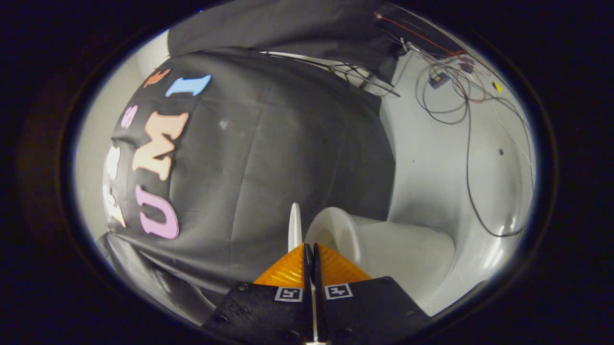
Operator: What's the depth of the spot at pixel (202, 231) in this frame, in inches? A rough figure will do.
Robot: 20 in, roughly.
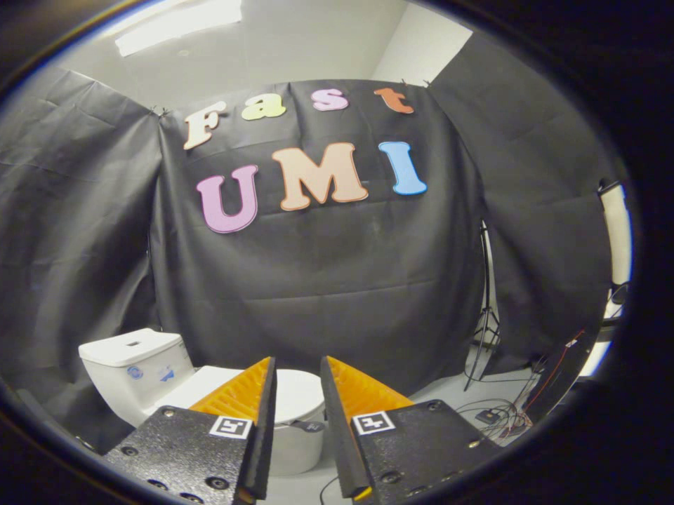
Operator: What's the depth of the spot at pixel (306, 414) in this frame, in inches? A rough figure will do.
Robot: 14 in, roughly.
